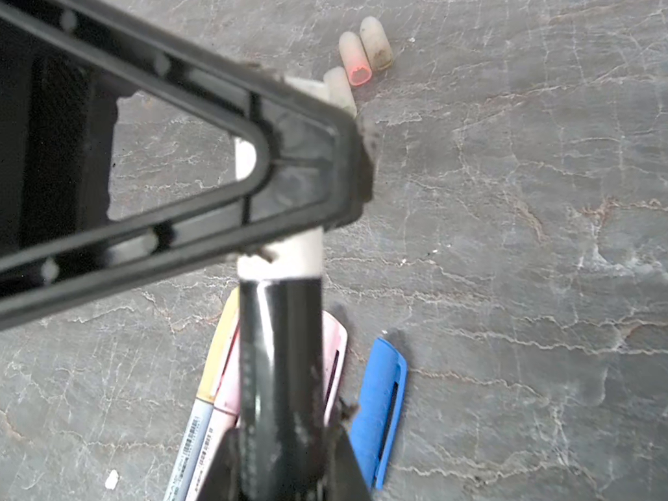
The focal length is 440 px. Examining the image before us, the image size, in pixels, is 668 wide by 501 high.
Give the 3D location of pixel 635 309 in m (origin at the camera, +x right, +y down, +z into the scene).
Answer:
(0.114, 0.020, 0.189)

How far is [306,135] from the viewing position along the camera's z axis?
0.234ft

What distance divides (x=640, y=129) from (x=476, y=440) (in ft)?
0.486

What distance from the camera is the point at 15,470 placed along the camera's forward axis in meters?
0.273

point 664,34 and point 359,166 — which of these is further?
point 664,34

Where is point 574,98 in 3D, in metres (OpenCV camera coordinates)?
(0.118, -0.072, 0.232)

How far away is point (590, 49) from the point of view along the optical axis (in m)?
0.240

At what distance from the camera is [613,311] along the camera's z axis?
7.52 inches

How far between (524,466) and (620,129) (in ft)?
0.477

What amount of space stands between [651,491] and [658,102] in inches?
5.97

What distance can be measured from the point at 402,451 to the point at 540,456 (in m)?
0.050

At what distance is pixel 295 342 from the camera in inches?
2.94

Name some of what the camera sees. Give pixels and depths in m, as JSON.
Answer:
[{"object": "black pen", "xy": [280, 342], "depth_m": 0.074}]

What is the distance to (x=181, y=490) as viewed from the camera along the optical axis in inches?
8.46

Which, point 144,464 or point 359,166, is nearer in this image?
point 359,166

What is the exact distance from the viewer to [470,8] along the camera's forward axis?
283 mm

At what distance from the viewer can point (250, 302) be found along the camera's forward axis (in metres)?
0.074

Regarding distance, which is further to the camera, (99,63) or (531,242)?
(531,242)
